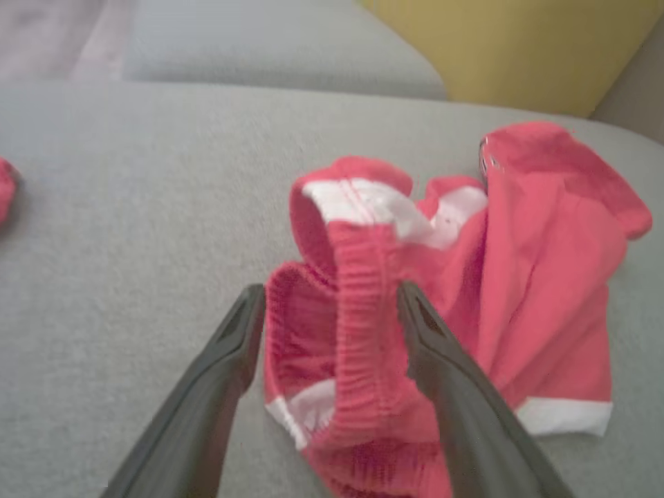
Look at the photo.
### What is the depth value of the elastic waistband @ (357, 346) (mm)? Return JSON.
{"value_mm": 101}

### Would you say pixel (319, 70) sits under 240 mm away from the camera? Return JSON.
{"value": false}

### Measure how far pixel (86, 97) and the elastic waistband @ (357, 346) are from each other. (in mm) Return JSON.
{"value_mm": 333}

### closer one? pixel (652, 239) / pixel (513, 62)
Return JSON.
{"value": "pixel (652, 239)"}

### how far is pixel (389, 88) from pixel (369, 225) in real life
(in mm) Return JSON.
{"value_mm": 561}

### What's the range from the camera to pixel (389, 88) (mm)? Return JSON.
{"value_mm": 594}

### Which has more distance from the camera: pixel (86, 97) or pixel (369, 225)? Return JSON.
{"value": "pixel (86, 97)"}

